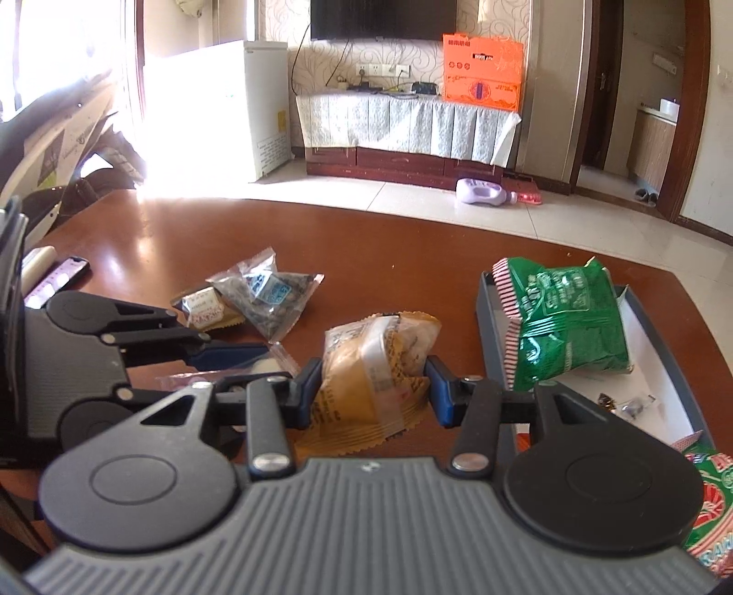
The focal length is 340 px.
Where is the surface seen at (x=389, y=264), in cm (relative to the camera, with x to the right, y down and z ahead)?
(2.0, -1.8, 39.0)

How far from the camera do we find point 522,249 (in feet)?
1.41

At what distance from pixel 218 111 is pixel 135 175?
72.2 cm

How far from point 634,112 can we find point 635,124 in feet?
0.45

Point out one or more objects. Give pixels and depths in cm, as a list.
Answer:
- orange box (482, 73): 143.4 cm

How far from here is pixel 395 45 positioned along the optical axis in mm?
1816

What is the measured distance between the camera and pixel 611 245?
1.46m

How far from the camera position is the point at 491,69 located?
1399 millimetres

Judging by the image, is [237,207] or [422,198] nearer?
[237,207]

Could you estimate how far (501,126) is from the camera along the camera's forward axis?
1.54 metres

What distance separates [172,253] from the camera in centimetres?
40.9

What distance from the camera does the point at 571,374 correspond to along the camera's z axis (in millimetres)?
247

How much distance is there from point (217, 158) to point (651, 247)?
2.69 meters

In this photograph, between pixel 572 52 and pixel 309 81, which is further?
pixel 309 81

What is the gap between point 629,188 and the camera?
2412 mm

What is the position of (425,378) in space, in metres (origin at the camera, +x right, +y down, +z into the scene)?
(0.019, 0.035, 0.115)

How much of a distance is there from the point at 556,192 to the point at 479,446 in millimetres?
2398

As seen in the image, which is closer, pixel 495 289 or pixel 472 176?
pixel 495 289
